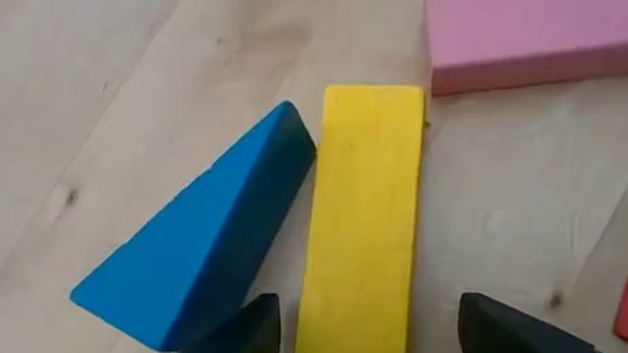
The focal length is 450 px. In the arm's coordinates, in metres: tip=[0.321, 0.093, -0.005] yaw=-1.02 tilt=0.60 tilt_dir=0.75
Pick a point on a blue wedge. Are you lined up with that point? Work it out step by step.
Blue wedge: pixel (199, 252)
Spot straight below the gripper: (365, 320)
Error right in the image ≈ -0.033 m
Error up in the image ≈ 0.012 m
Image right, in the arm's axes = (cos(yaw), sin(yaw)) = (cos(-1.02), sin(-1.02)) = (0.523, -0.852)
Image up, in the arm's axes = (-sin(yaw), cos(yaw)) = (0.852, 0.523)
Move = error right × image right + error up × image up = -0.033 × (0.523, -0.852) + 0.012 × (0.852, 0.523) = (-0.007, 0.034) m
New position = tip + move = (0.321, 0.093) + (-0.007, 0.034) = (0.314, 0.127) m
Distance to move = √((-0.007)² + 0.034²) = 0.035 m
Lined up (within 0.02 m)? 0.035 ≥ 0.02, so no
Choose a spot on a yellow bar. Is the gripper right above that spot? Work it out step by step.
Yellow bar: pixel (360, 245)
Spot straight below the gripper: (365, 320)
Error right in the image ≈ -0.001 m
Error up in the image ≈ 0.016 m
Image right, in the arm's axes = (cos(yaw), sin(yaw)) = (cos(-1.02), sin(-1.02)) = (0.523, -0.852)
Image up, in the arm's axes = (-sin(yaw), cos(yaw)) = (0.852, 0.523)
Move = error right × image right + error up × image up = -0.001 × (0.523, -0.852) + 0.016 × (0.852, 0.523) = (0.013, 0.009) m
New position = tip + move = (0.321, 0.093) + (0.013, 0.009) = (0.334, 0.102) m
Distance to move = √(0.013² + 0.009²) = 0.016 m
Lined up (within 0.02 m)? 0.016 < 0.02, so yes
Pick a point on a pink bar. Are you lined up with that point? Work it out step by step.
Pink bar: pixel (578, 32)
Spot straight below the gripper: (365, 320)
Error right in the image ≈ 0.051 m
Error up in the image ≈ 0.065 m
Image right, in the arm's axes = (cos(yaw), sin(yaw)) = (cos(-1.02), sin(-1.02)) = (0.523, -0.852)
Image up, in the arm's axes = (-sin(yaw), cos(yaw)) = (0.852, 0.523)
Move = error right × image right + error up × image up = 0.051 × (0.523, -0.852) + 0.065 × (0.852, 0.523) = (0.082, -0.009) m
New position = tip + move = (0.321, 0.093) + (0.082, -0.009) = (0.403, 0.084) m
Distance to move = √(0.082² + (-0.009)²) = 0.082 m
Lined up (within 0.02 m)? 0.082 ≥ 0.02, so no
